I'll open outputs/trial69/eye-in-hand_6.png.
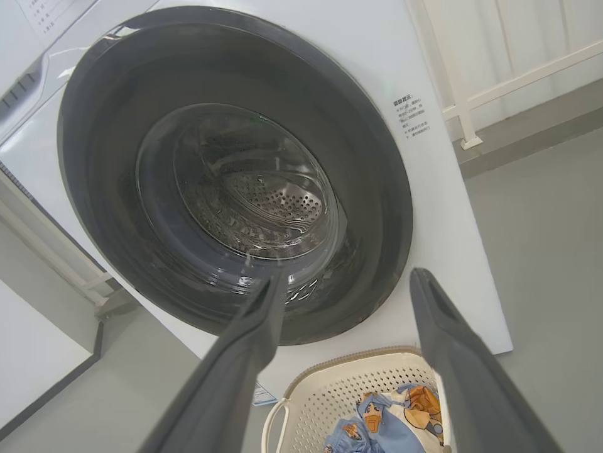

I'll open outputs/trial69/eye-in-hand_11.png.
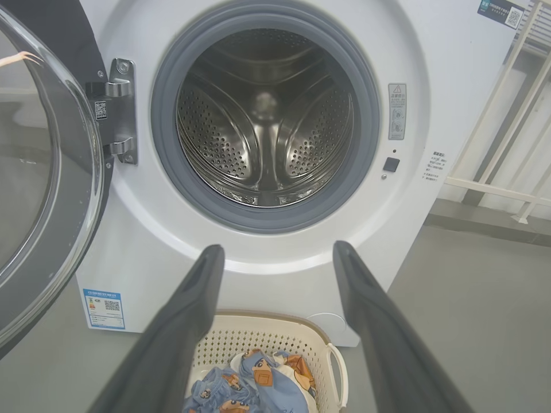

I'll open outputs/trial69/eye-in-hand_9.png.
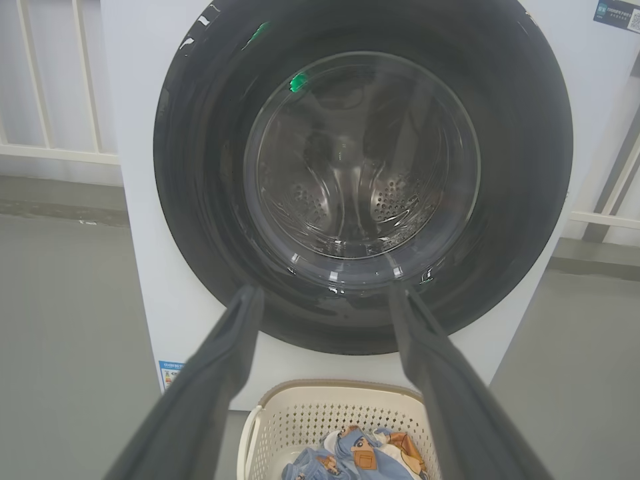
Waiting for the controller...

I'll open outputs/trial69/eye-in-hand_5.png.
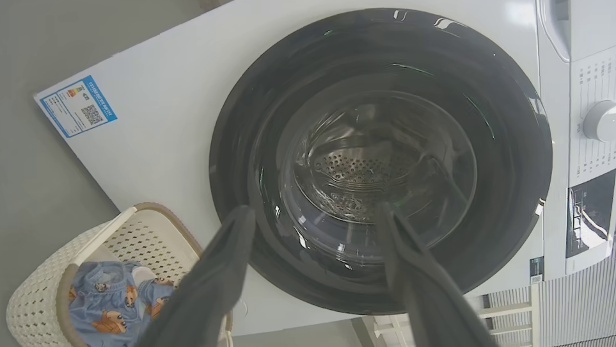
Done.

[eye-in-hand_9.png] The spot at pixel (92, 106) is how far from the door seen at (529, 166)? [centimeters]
Roughly 139.2 centimeters.
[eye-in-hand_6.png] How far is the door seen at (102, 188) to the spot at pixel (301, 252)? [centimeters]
Roughly 29.8 centimeters.
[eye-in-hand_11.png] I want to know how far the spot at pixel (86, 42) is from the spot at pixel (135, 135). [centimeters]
Roughly 13.2 centimeters.
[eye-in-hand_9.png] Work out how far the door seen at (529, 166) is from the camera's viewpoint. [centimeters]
Roughly 36.8 centimeters.
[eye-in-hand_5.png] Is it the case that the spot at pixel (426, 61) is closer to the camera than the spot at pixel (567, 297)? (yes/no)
Yes.
